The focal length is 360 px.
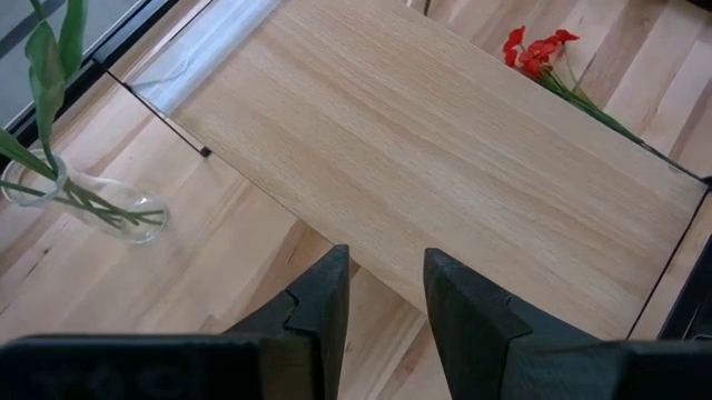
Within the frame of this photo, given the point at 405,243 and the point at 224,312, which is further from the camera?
the point at 224,312

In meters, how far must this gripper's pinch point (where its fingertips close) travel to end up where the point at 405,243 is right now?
0.14

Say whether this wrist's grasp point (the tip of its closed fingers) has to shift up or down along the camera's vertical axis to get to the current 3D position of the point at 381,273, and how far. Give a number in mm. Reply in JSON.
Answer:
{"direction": "down", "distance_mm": 30}

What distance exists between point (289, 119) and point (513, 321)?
0.24 metres

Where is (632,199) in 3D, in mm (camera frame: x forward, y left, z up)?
(257, -197, 3)

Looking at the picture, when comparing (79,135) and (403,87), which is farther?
(79,135)

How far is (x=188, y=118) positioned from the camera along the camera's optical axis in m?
0.28

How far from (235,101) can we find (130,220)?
0.19 meters

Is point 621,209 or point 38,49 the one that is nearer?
point 38,49

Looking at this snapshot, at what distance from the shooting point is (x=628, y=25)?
471 mm

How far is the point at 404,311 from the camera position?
380 mm

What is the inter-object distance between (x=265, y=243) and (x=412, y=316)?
0.18m

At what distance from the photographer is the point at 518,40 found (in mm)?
461

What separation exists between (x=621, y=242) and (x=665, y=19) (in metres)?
0.42

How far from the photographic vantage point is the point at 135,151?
0.43 m

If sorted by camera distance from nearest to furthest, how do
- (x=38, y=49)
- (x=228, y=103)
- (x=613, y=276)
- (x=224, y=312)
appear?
(x=38, y=49), (x=613, y=276), (x=228, y=103), (x=224, y=312)

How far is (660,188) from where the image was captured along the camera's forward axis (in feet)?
0.85

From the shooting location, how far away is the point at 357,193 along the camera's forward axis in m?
0.26

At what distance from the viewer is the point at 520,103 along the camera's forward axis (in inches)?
10.96

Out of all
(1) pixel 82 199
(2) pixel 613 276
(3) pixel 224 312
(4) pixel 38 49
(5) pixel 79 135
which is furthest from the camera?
(5) pixel 79 135

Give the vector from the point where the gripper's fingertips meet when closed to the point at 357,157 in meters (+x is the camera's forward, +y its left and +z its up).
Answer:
(0.159, 0.011, 0.053)

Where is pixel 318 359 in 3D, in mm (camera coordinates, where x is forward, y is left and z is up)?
(69, 8, -30)

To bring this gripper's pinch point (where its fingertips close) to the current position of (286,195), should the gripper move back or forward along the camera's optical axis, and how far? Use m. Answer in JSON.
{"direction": "forward", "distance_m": 0.153}

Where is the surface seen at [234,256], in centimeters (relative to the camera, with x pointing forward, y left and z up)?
(39.5, 13.6, -5.8)

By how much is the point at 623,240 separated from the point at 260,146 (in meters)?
0.27

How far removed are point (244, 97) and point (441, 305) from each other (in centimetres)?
24.5

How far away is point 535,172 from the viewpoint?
263 millimetres
